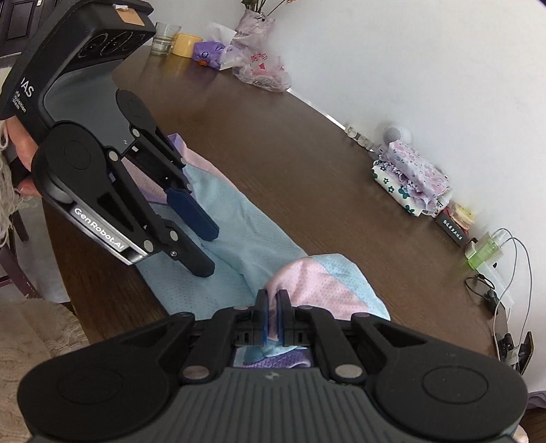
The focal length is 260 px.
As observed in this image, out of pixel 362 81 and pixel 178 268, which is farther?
pixel 362 81

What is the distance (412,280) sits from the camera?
1.093ft

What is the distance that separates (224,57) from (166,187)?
65.9 centimetres

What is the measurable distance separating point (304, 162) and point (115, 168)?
0.36 m

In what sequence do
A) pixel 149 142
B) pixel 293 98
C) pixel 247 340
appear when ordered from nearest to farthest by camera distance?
pixel 247 340 → pixel 149 142 → pixel 293 98

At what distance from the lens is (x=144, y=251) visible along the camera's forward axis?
0.13 m

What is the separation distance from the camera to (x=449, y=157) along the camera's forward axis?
0.61m

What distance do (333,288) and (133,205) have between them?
0.453 feet

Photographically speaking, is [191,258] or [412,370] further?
[191,258]

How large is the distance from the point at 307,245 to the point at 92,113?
23.9 cm

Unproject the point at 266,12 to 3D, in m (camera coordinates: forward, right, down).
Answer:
(0.756, -0.024, -0.794)

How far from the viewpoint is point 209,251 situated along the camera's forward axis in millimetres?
219

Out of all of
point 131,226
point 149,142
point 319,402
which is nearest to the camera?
point 319,402

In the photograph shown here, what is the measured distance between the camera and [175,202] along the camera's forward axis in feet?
0.63

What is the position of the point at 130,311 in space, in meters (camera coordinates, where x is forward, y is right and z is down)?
(0.153, -0.099, 0.061)

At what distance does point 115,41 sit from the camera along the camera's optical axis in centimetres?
9.9

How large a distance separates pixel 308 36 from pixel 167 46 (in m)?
0.49

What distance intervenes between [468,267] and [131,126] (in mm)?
689

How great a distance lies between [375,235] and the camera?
37.5 cm

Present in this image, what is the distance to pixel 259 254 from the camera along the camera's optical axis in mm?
225

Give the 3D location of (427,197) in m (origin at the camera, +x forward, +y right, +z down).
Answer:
(0.477, 0.323, -0.055)

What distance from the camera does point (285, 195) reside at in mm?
340

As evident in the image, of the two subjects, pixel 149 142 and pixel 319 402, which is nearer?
pixel 319 402
